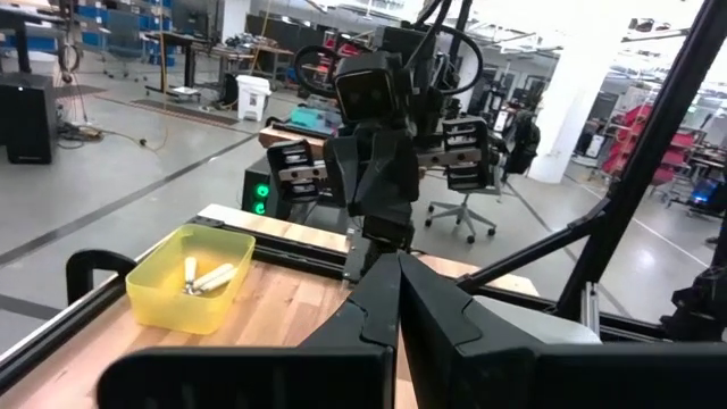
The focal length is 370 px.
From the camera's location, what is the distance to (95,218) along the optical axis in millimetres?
2319

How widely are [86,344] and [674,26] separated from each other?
6.203m

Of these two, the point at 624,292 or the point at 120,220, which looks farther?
the point at 624,292

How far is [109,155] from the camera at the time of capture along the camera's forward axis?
329.9cm

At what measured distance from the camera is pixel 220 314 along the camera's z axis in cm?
50.8

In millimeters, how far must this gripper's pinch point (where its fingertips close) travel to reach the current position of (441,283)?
28

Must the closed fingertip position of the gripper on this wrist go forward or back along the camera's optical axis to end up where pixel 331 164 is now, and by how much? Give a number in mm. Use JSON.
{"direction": "forward", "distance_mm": 190}

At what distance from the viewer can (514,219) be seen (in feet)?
12.310

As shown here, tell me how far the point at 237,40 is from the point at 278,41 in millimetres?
552

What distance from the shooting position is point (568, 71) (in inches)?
182.07

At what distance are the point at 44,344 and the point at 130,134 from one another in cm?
415.8

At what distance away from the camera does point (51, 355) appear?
0.421m

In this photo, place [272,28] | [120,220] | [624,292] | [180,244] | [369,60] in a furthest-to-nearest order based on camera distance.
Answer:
[272,28] > [624,292] > [120,220] > [180,244] > [369,60]

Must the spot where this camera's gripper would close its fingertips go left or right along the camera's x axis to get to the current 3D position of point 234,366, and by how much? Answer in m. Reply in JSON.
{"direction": "left", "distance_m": 0.023}

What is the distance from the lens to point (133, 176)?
2990mm

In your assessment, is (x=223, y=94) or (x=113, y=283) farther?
(x=223, y=94)

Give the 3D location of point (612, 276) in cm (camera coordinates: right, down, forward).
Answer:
(203.9, 57.0, 300.9)

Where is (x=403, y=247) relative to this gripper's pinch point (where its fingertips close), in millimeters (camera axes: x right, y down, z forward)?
(58, 52, 553)

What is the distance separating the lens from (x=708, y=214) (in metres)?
5.103

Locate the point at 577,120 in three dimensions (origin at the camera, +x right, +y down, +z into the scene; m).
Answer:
(2.756, -1.126, 4.752)

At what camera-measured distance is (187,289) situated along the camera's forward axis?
56.2 cm

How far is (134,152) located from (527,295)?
3761 mm

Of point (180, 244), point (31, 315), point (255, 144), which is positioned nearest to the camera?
point (180, 244)

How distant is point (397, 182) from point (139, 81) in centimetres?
660.9

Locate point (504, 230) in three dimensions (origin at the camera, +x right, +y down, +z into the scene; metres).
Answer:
(1.302, 0.211, 3.437)

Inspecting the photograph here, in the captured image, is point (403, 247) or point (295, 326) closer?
point (295, 326)

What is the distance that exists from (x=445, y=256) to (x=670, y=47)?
450.2 centimetres
